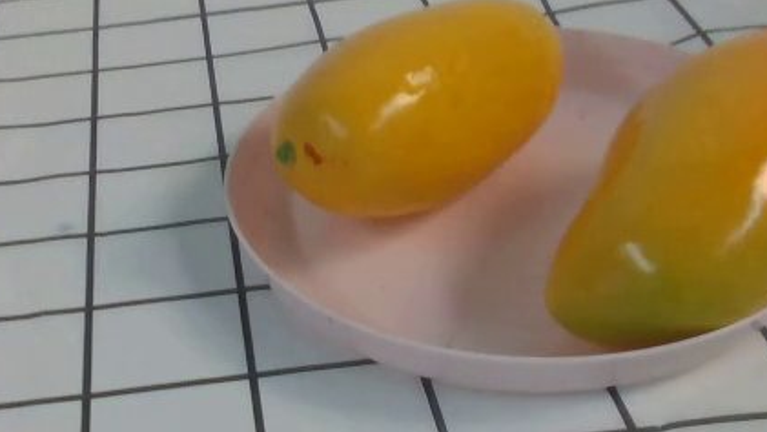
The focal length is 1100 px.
Input: Calculate the distance from the fruit located at 407,113 to the pink plate located at 432,296.
Options: 1.3 inches | 3.8 inches | 2.2 inches | 0.7 inches
Output: 2.2 inches
Input: Does the fruit located at 407,113 fit in 4 inches of space side to side?
Options: Yes | No
Output: Yes
